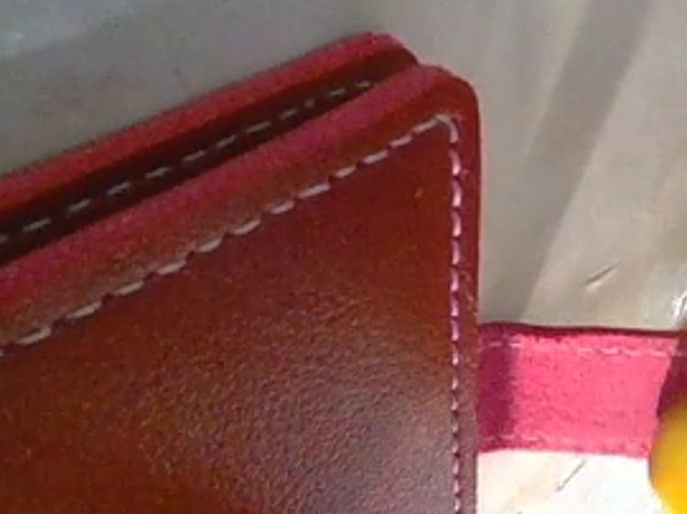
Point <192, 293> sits 69mm from the camera.
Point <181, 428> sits 74mm from the camera.
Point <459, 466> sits 106mm from the camera.
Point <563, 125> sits 116mm from the camera.
